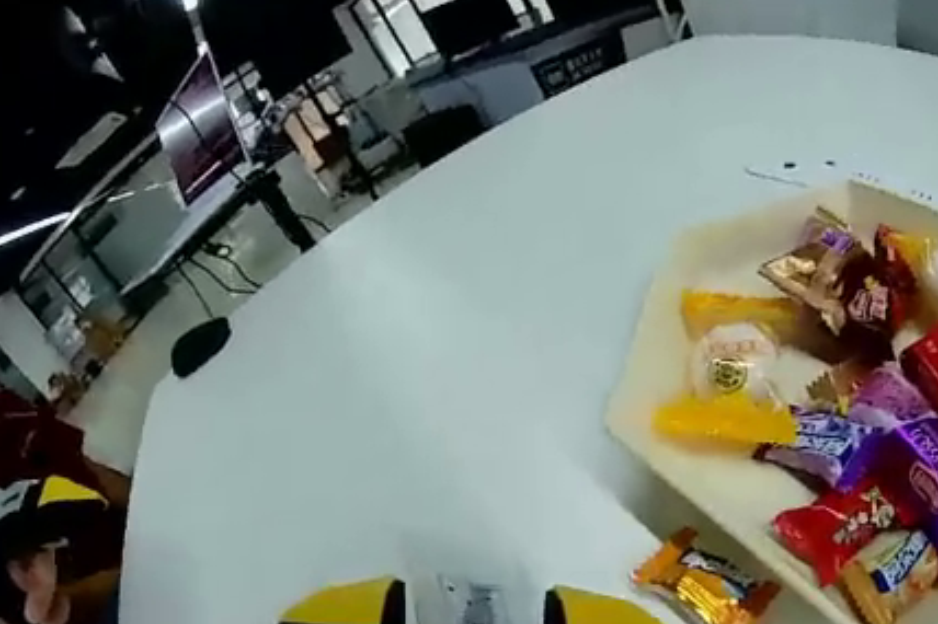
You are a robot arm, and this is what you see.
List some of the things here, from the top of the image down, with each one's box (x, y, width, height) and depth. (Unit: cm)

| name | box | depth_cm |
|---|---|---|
| black computer monitor | [156, 46, 89, 155] | 66.5 |
| black office chair | [403, 105, 81, 61] | 230.7 |
| brown candy wrapper | [758, 210, 152, 151] | 13.5 |
| black office chair | [171, 317, 59, 62] | 48.2 |
| purple candy wrapper | [756, 407, 121, 83] | 10.7 |

